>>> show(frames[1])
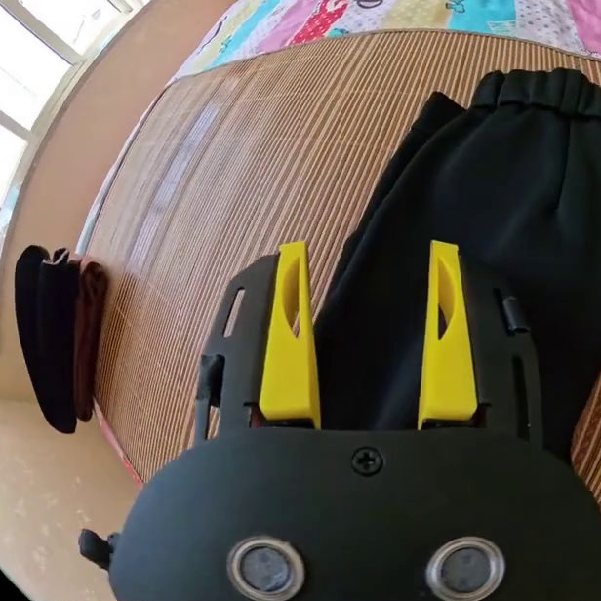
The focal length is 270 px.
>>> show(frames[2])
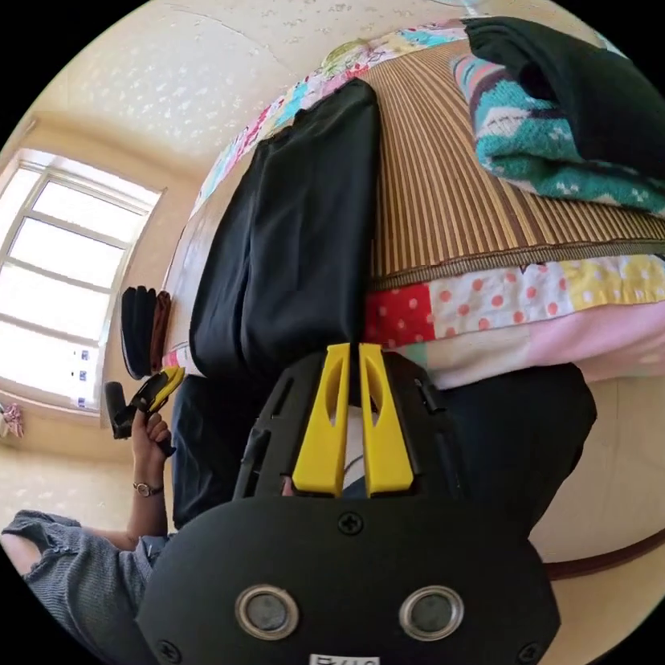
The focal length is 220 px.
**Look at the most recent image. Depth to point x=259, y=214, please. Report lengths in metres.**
0.302 m.

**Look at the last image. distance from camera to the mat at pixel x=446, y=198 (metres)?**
0.167 m.

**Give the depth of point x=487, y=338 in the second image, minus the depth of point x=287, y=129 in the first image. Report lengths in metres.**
-0.184 m.

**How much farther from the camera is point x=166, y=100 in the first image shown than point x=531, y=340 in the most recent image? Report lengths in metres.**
0.491 m.

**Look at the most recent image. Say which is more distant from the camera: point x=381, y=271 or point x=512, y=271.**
Point x=381, y=271.

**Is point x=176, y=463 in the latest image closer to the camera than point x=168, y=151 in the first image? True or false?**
True.

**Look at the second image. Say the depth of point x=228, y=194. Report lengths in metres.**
0.616 m.

